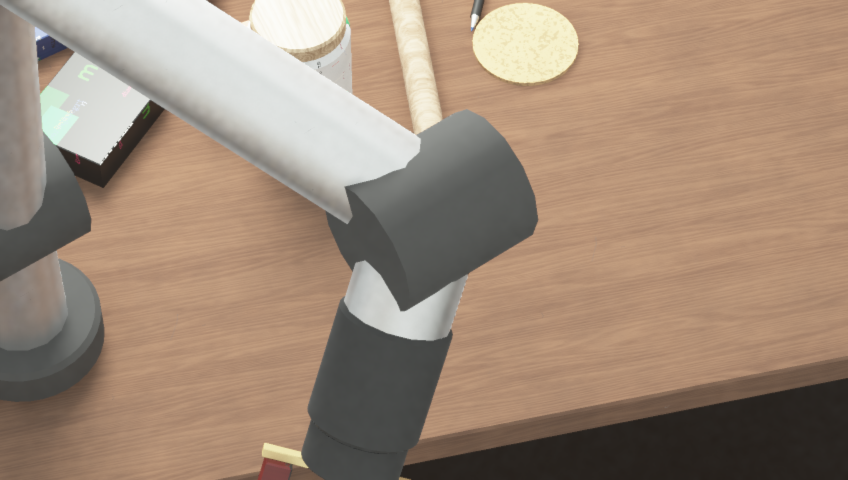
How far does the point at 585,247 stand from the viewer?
6.287ft

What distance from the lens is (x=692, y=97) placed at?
2007 mm

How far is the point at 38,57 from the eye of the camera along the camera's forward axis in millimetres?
2022

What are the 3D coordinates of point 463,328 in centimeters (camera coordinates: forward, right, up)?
(187.0, 3.0, -6.7)

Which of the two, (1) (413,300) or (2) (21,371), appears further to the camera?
(2) (21,371)

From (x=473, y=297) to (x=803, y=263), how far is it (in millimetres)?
256

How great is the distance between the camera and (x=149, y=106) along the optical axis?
1.966 m

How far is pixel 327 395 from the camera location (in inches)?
59.24

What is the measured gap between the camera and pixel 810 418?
279.2cm

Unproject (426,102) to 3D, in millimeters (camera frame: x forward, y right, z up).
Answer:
(1969, 2, 109)

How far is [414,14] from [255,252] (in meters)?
0.255

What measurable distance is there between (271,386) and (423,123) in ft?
0.847

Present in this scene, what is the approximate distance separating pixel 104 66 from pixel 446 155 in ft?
0.675

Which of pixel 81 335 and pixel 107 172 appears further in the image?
pixel 107 172

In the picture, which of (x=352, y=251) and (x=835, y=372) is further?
(x=835, y=372)

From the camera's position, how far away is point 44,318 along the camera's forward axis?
5.891ft

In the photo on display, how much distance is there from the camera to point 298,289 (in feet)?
6.205
